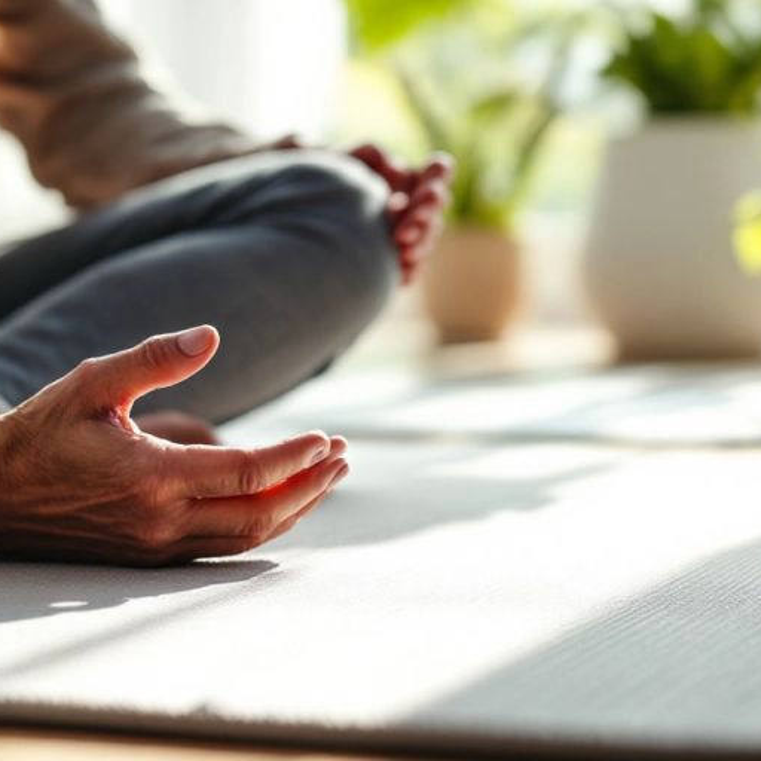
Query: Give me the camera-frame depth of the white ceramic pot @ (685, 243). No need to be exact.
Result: 8 feet
